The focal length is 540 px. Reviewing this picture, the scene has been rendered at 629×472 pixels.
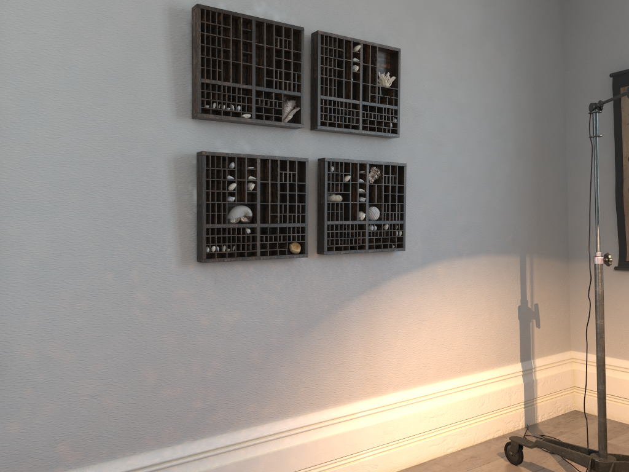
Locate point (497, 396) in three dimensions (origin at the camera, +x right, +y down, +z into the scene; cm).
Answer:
(100, 89, 296)

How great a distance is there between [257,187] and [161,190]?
0.36 meters

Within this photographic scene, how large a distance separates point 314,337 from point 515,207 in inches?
59.7

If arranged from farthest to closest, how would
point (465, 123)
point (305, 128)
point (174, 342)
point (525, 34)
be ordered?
point (525, 34) > point (465, 123) > point (305, 128) > point (174, 342)

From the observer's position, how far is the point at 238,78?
213 cm

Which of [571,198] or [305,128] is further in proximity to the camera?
[571,198]

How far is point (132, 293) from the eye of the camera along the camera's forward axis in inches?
76.3

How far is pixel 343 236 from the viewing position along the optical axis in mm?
2378

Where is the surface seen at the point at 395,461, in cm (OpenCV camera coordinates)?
(38, 107, 255)

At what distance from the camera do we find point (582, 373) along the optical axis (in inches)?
131

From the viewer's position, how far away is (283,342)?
228 centimetres

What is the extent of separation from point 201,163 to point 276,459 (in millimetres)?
1216

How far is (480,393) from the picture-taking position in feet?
9.51

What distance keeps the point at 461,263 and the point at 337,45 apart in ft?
4.22

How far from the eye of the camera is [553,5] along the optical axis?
337 cm

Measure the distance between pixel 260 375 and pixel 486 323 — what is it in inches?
55.1

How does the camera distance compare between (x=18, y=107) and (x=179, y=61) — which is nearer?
(x=18, y=107)

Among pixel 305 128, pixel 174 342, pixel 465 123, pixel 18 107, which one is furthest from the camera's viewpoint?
pixel 465 123

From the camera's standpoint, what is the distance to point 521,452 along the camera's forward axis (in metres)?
2.56

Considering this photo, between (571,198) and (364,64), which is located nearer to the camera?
(364,64)

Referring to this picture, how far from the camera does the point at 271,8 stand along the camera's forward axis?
227cm

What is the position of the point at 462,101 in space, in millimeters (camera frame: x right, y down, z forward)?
(786, -699, 2899)

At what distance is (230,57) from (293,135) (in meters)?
0.42
